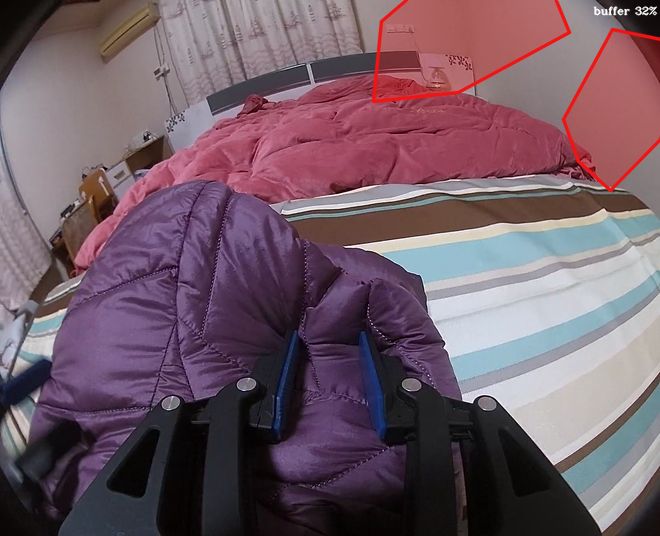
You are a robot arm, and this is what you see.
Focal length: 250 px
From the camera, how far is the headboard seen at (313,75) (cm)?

161.7 cm

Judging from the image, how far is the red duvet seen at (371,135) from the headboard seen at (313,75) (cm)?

174.7 cm

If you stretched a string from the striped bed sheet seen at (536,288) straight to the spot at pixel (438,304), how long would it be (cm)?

9.0 cm

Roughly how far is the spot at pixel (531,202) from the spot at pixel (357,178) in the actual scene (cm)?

28.5 cm

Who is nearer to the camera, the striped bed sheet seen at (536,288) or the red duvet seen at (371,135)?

the striped bed sheet

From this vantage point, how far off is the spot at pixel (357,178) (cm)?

41.6 cm

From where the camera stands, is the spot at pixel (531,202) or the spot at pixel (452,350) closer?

the spot at pixel (452,350)

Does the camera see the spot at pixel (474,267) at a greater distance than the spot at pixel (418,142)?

no

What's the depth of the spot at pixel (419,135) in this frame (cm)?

52.3 cm

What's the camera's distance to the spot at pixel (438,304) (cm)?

16.8 cm

